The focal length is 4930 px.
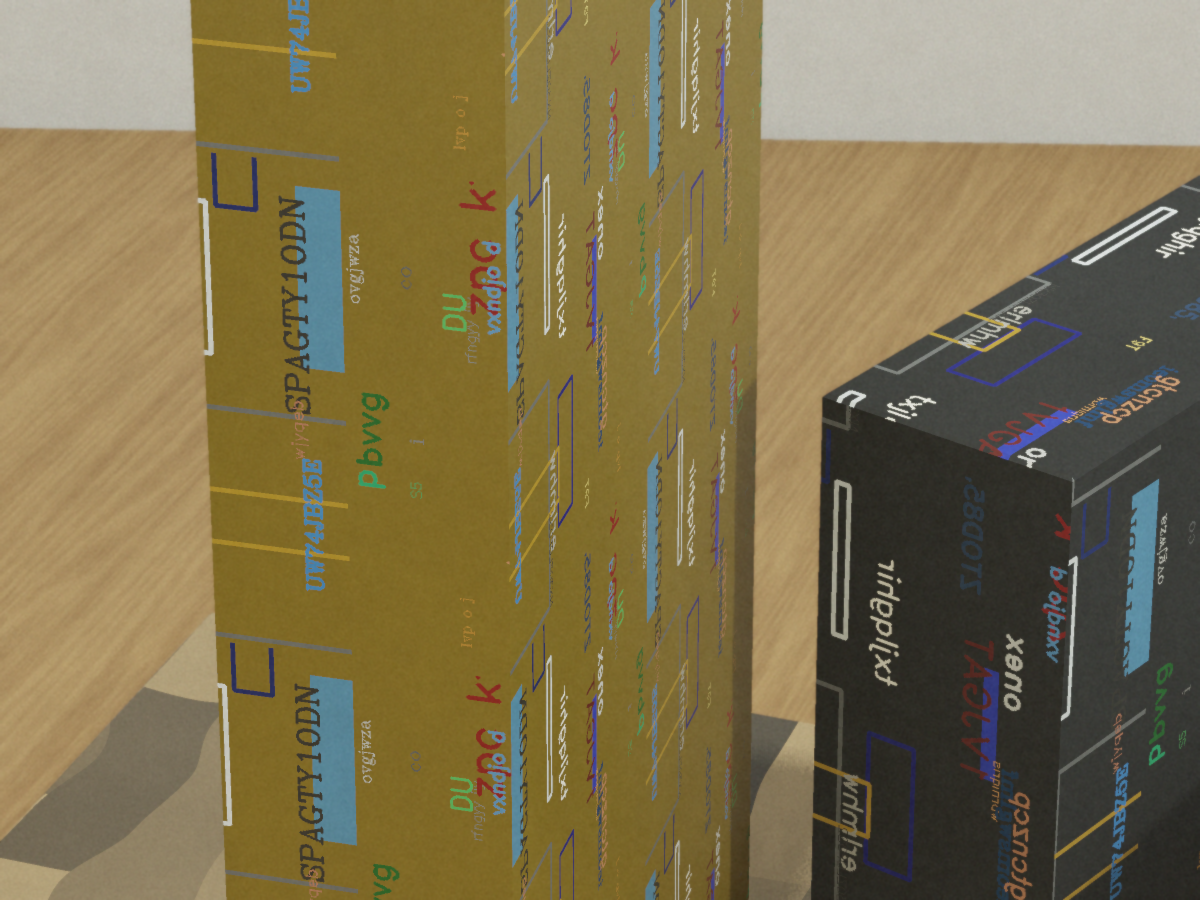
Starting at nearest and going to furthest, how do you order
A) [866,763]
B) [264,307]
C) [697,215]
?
[264,307]
[697,215]
[866,763]

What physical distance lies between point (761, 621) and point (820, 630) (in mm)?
1829

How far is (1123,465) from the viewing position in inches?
39.47

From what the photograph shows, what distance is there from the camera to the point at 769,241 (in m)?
3.350

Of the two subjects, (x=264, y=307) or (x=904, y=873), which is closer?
(x=264, y=307)

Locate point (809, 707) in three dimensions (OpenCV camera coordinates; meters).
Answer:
(0.118, 0.145, 2.784)

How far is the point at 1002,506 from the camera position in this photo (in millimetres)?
1002

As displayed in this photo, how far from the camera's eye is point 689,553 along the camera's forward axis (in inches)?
40.00

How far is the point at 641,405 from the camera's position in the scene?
958 mm

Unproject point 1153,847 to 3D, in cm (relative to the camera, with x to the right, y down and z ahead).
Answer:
(11.9, 8.6, 106.3)

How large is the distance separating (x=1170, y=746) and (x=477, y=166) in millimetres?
281

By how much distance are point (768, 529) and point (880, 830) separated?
1920 mm

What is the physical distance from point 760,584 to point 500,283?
2.070 m

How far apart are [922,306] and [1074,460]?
2269 millimetres

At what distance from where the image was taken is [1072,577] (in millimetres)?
999

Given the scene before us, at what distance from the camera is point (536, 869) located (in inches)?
36.26

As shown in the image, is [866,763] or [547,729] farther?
[866,763]

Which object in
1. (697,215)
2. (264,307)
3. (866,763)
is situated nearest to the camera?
(264,307)

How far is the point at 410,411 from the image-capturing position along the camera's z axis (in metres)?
0.866

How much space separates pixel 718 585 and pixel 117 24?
2.489m

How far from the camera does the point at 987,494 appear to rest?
3.291 ft

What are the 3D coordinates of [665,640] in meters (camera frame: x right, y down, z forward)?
(0.013, 0.039, 1.004)
